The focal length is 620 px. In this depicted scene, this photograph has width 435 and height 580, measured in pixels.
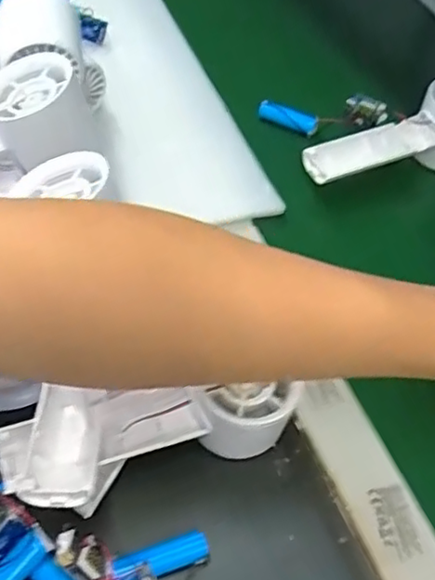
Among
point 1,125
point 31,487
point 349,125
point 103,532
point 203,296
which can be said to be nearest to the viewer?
point 203,296

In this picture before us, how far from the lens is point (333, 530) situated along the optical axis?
33.2 centimetres

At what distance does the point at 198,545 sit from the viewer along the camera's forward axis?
309 mm

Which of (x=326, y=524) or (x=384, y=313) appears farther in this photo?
(x=326, y=524)

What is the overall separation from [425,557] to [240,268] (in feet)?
0.648

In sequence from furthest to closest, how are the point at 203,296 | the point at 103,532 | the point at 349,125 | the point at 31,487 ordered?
1. the point at 349,125
2. the point at 103,532
3. the point at 31,487
4. the point at 203,296

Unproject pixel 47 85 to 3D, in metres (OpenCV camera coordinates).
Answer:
(-0.103, -0.124, 0.366)

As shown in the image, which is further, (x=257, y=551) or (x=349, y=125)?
(x=349, y=125)

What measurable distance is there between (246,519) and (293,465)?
1.59 inches

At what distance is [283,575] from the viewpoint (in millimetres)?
318

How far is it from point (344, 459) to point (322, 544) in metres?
0.050

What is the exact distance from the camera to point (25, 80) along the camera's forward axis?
366 mm

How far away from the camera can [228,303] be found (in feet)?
0.779

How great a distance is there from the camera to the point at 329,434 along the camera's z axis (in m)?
0.364

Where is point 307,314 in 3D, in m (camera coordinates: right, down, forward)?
(0.035, 0.010, 0.247)

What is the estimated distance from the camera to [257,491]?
1.113ft

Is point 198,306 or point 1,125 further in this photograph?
point 1,125

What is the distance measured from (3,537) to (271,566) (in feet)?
0.441

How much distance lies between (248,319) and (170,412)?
0.360ft

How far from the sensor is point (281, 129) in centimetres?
53.2

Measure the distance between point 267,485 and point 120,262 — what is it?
18.0 cm

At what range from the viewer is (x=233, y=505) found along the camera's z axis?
33.4cm

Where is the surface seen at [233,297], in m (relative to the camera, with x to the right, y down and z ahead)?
(0.006, 0.003, 0.236)
